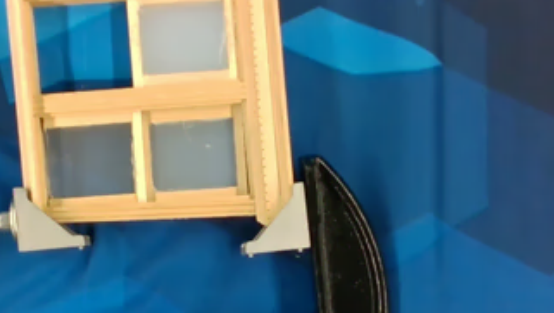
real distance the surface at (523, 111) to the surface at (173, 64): 20.1 centimetres.
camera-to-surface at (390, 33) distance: 45.7 centimetres.
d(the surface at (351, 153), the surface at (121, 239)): 14.0 centimetres.
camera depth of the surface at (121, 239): 43.5 centimetres.
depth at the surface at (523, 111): 46.2 centimetres.
